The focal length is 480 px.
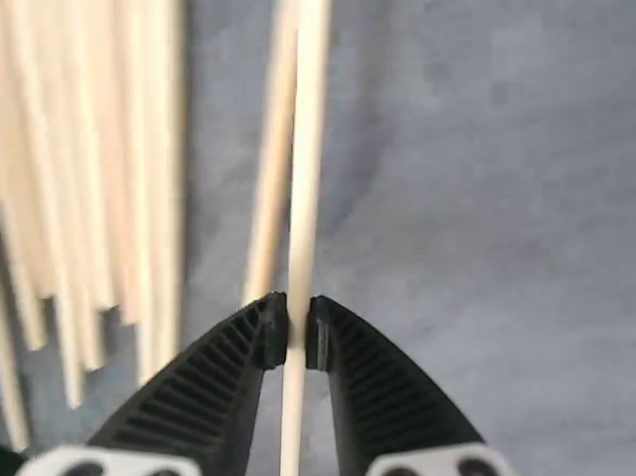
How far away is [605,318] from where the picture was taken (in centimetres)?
14.8

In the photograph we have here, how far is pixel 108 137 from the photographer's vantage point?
12.3 cm

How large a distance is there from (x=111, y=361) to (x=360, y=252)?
0.096 metres

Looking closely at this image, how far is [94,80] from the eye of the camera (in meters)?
0.116

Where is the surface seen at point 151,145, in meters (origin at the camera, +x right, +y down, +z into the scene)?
(-0.043, -0.024, 0.124)

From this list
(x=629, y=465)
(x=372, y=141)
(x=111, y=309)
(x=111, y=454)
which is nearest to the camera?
(x=111, y=454)

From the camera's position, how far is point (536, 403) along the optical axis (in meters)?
0.169

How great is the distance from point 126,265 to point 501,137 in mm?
111

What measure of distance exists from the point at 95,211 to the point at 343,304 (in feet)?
0.251

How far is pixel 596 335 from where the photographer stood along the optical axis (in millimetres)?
151

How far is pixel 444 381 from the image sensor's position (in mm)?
166

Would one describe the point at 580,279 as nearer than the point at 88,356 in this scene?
Yes

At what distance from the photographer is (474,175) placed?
125 millimetres

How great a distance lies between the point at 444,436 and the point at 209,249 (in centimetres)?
8.5

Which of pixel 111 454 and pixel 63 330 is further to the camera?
pixel 63 330

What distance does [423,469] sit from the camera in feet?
0.243

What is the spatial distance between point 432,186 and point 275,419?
108 millimetres

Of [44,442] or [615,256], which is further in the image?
[44,442]

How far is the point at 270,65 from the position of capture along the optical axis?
11.3cm

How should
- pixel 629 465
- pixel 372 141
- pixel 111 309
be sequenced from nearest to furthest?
1. pixel 372 141
2. pixel 111 309
3. pixel 629 465

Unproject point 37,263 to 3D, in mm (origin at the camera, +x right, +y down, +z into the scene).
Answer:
(-83, 7, 145)

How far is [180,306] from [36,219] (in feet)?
0.155

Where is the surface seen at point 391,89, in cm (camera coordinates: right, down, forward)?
(1.8, -3.6, 11.4)
